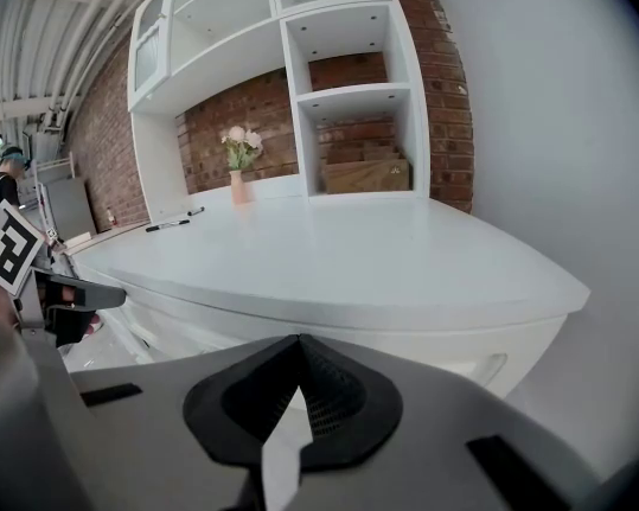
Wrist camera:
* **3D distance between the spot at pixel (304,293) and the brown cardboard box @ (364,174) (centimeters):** 37
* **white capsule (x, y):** White capsule not found
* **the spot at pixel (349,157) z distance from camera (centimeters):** 46
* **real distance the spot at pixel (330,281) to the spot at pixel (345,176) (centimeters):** 35
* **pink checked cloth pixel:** Not in the image
